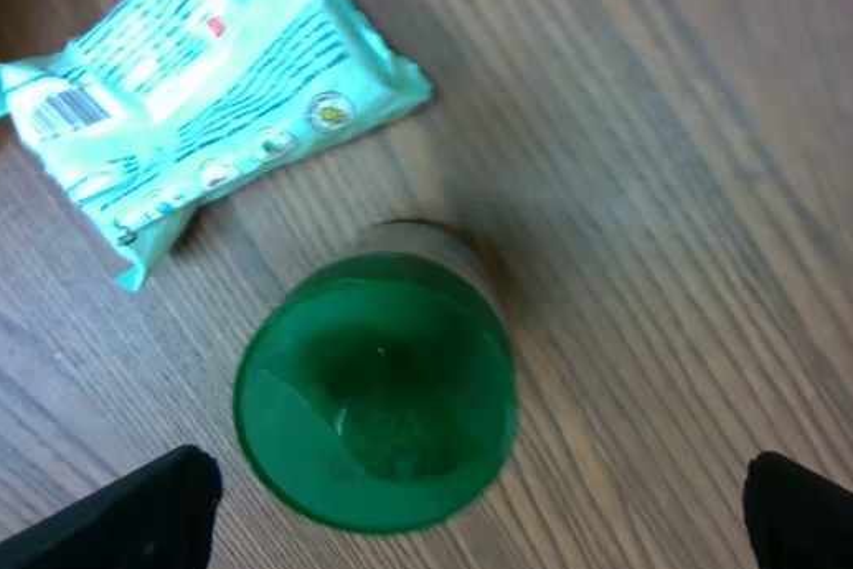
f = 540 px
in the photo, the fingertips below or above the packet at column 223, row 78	below
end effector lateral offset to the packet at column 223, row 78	left by 8.2 centimeters
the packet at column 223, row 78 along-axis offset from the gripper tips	10.0 centimeters
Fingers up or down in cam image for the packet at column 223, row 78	up
